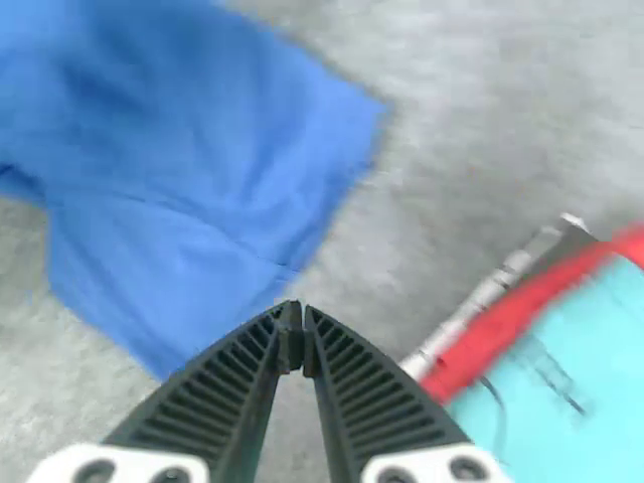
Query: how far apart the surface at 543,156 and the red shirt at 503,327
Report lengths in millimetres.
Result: Just about 125mm.
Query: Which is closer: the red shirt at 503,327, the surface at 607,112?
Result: The red shirt at 503,327.
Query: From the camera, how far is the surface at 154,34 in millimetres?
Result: About 257mm from the camera.
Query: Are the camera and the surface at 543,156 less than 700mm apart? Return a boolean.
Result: True
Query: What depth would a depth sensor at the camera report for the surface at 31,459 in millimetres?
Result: Somewhere near 268mm.
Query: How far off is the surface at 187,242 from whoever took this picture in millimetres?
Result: Approximately 273mm.
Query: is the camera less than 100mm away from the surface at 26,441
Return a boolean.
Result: False
